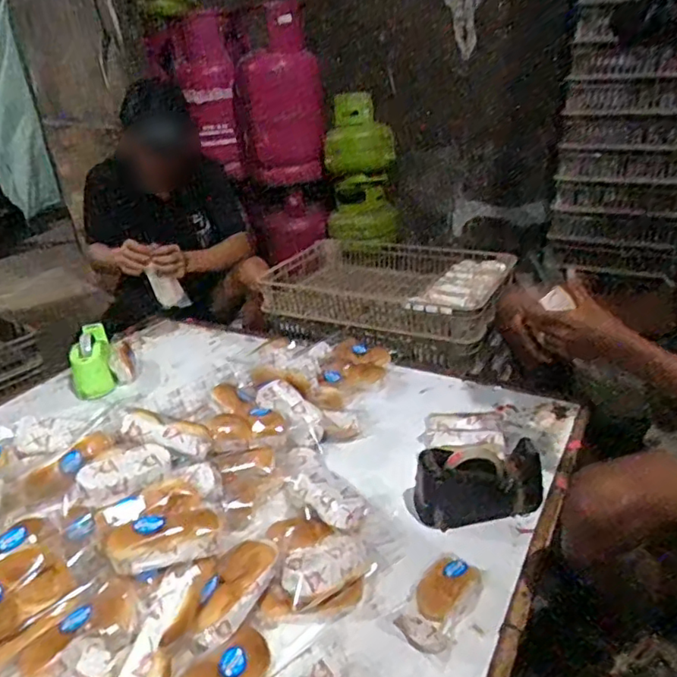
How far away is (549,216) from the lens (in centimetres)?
175.6

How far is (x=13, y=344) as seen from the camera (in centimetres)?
151.0

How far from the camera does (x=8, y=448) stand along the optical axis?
3.448 feet

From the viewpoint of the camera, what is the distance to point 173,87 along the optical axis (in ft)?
6.785

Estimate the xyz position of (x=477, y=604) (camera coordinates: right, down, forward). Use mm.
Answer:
(191, 367, 804)

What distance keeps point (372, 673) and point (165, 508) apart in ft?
1.153

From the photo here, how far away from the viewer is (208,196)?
1.671 metres

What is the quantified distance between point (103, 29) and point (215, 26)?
376 millimetres

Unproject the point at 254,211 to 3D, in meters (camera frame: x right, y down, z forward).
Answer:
(-0.322, -0.487, 2.235)

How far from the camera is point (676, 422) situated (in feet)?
3.054

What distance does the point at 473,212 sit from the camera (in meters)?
2.114

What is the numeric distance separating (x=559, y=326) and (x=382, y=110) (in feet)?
5.422

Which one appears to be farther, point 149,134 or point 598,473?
point 149,134

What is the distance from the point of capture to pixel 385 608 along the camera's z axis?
799 mm

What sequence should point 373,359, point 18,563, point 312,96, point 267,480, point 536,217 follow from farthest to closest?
point 312,96 > point 536,217 > point 373,359 > point 267,480 > point 18,563

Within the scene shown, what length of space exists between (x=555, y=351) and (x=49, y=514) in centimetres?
78.2

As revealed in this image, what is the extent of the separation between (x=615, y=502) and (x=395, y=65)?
1.726 metres

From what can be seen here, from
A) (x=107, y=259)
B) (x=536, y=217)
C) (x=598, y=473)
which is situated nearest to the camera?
(x=598, y=473)

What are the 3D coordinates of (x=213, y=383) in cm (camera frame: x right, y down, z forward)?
(-26.7, 9.7, 124.6)

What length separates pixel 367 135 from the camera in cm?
184.1

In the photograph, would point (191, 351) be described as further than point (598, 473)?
Yes

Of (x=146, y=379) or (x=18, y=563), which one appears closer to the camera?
(x=18, y=563)

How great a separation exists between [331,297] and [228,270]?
384mm
